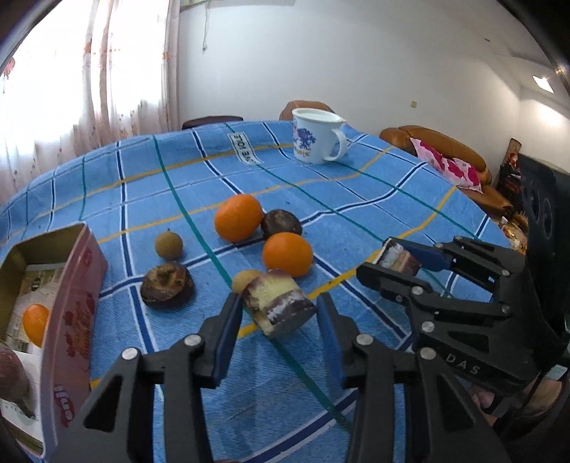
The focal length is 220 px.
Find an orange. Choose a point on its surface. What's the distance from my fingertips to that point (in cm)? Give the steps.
Where the fingertips would meet: pixel (278, 300), depth ≈ 13.1 cm
Orange: pixel (288, 251), depth ≈ 16.2 cm
Forward = object depth − fingertip depth = 16.2 − 13.1 = 3.1 cm
Right of the fingertips ≈ 0.7 cm
Down from the fingertips ≈ -2.9 cm
Total distance = √(forward² + right² + down²) = √(3.1² + 0.7² + (-2.9)²) = 4.3 cm
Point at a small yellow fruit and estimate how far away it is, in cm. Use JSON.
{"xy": [169, 245], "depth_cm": 17.1}
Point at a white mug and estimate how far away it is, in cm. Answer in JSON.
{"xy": [317, 130], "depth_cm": 34.6}
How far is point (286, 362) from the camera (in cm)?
11.9
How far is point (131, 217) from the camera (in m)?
0.220
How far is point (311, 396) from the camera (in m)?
0.103
